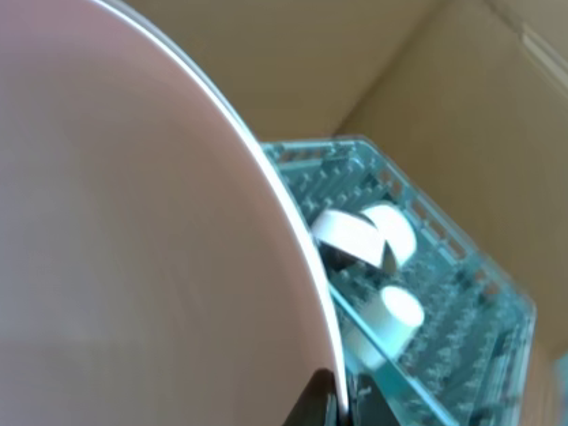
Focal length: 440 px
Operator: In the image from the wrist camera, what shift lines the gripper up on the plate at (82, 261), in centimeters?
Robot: 6.7 cm to the left, 1.5 cm up
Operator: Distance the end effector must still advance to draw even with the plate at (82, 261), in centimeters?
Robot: 2.9 cm
